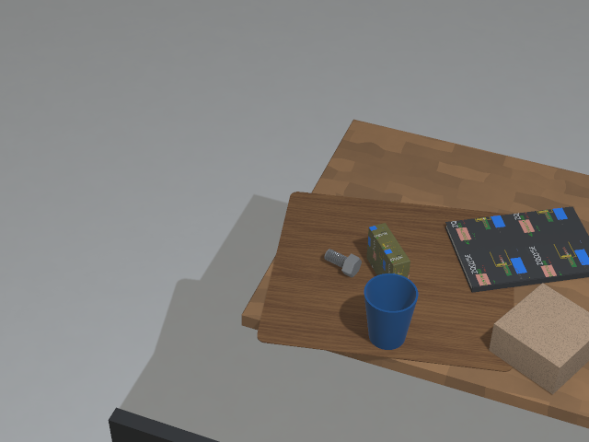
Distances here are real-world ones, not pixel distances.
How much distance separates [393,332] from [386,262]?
136mm

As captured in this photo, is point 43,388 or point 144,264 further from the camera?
point 144,264

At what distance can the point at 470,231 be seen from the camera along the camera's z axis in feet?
5.966

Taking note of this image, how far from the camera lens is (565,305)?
1632mm

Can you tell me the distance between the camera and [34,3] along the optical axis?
3.692 meters

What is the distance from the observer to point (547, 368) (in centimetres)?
156.6

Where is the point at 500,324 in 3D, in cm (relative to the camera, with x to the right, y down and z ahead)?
(29.8, 15.0, 160.3)

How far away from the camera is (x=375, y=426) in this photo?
2423mm

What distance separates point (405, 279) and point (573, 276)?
30.8 cm

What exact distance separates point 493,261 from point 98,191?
1498 mm

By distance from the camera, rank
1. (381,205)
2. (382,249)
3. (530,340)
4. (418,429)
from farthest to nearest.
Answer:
1. (418,429)
2. (381,205)
3. (382,249)
4. (530,340)

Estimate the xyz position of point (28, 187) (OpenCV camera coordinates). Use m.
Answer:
(-0.721, -0.091, 3.004)

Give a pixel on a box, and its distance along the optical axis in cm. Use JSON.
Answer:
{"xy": [543, 338], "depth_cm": 158.4}

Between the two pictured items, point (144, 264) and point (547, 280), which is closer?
point (547, 280)

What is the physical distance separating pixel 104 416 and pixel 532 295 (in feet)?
3.785

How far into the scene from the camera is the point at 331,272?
1766mm

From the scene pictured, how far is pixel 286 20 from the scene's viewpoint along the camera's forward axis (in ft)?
11.878

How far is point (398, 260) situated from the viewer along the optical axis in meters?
1.686

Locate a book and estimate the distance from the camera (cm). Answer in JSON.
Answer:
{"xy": [521, 249], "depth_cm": 178.9}
